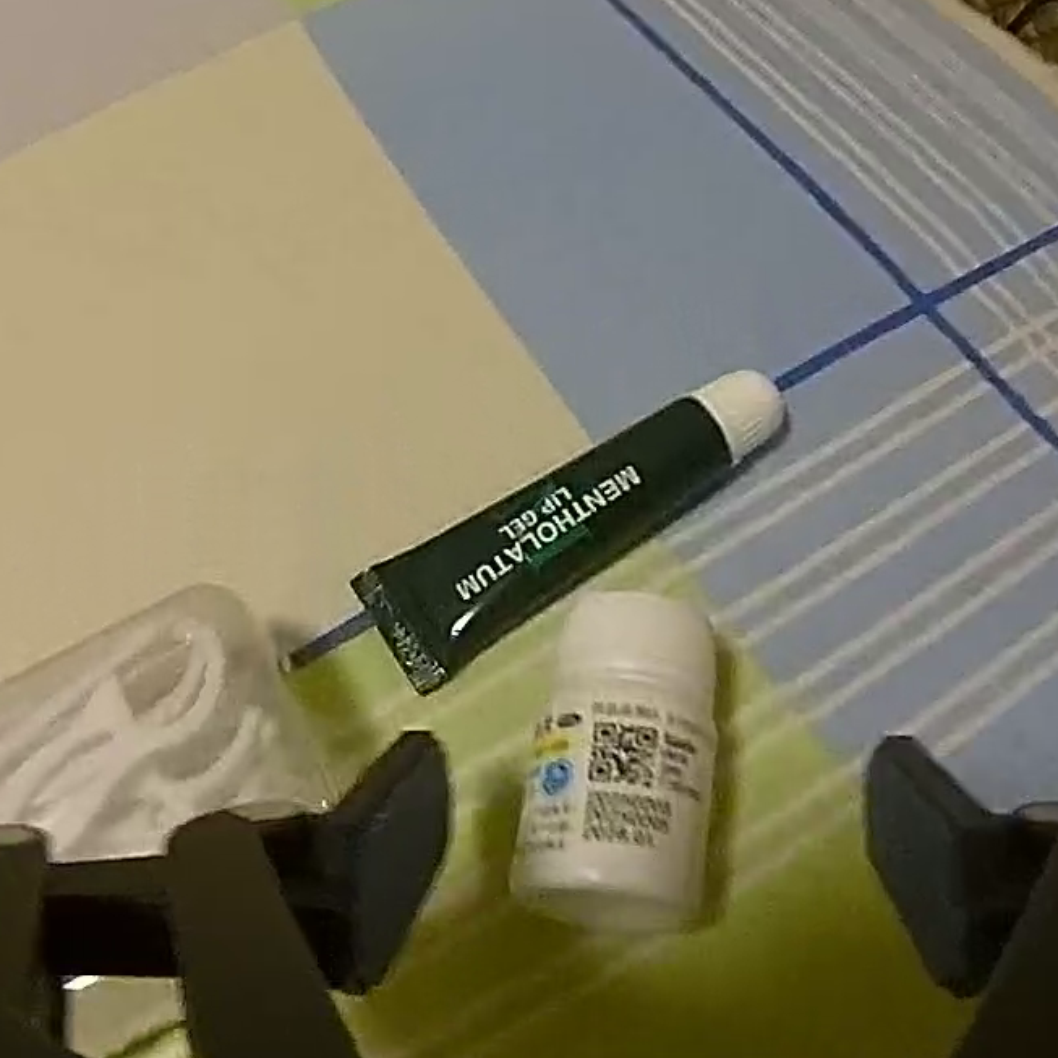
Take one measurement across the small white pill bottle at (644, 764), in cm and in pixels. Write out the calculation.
True span ≈ 2.7 cm
Opposite edges: (533, 748), (714, 774)
Span in the image = √((714 - 533)² + (774 - 748)²) = 183 px
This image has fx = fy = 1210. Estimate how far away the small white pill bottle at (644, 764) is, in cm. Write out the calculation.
Distance from the camera = focal length × true span / span in the image = 1210 × 2.7 / 183 = 17.9 cm
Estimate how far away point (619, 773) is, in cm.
16.5
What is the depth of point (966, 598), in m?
0.21
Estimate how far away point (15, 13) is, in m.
0.32
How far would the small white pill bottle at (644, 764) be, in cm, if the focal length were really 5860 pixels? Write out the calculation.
Distance from the camera = focal length × true span / span in the image = 5860 × 2.7 / 183 = 86.5 cm
